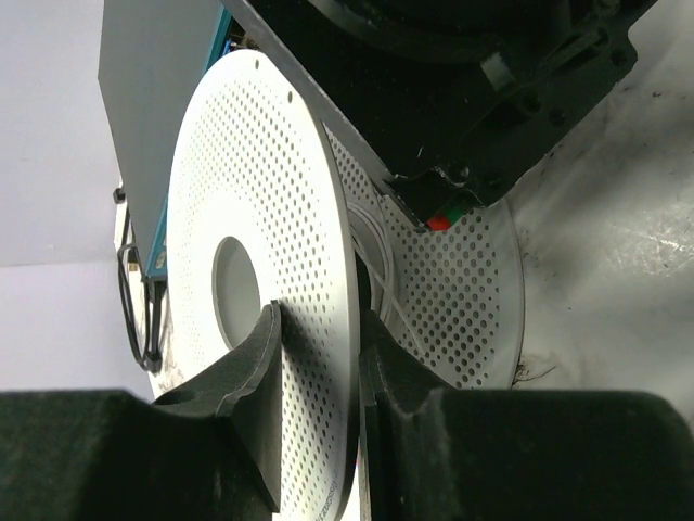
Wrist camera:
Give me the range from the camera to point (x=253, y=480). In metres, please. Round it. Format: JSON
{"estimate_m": 0.08}
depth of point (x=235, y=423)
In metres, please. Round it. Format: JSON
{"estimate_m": 0.06}
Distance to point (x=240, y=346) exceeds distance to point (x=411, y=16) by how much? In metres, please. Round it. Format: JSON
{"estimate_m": 0.04}
